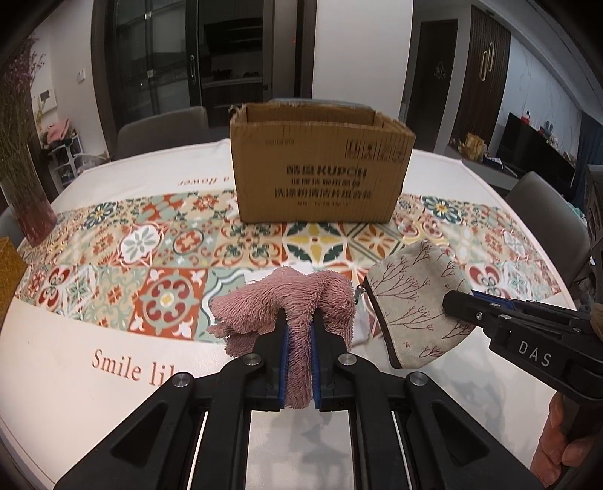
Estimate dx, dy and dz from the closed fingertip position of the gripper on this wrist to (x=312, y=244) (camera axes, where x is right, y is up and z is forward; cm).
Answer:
(1.8, 5.1, 18.3)

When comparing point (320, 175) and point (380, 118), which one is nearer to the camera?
point (320, 175)

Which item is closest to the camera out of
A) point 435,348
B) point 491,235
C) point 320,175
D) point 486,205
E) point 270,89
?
point 435,348

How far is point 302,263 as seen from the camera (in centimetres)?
28.5

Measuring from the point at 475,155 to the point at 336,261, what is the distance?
259.1cm

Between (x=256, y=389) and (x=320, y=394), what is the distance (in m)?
0.021

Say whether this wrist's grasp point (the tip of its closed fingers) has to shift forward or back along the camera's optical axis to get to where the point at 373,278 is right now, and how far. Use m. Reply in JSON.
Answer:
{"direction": "forward", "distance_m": 0.072}

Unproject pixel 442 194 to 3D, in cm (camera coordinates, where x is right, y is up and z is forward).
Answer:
(32.9, 14.3, 44.6)

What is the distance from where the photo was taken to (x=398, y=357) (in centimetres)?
15.9

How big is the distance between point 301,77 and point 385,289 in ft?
4.610

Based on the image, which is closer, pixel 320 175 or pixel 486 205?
pixel 320 175

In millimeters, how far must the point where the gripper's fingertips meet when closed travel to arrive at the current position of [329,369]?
59

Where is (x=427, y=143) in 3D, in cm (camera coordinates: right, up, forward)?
(170.6, 150.8, 247.4)

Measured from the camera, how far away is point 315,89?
1.132 m

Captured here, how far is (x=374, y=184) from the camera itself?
0.956 ft

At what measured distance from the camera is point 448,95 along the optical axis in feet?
5.913

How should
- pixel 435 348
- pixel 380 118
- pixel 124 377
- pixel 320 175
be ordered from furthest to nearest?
pixel 380 118 → pixel 320 175 → pixel 124 377 → pixel 435 348

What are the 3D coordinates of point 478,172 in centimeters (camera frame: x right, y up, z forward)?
(195.3, 91.4, 183.8)

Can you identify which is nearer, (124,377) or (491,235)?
(124,377)

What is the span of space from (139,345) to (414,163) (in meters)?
0.708

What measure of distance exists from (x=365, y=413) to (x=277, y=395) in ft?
0.091

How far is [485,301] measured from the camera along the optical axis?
0.367 ft

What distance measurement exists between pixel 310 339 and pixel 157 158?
695mm

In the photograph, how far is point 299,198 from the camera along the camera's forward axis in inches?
12.03

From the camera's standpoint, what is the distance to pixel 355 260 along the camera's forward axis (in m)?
0.295

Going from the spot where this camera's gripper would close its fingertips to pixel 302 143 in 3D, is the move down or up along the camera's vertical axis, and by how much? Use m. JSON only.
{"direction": "up", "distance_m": 0.165}

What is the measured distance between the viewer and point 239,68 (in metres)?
2.503
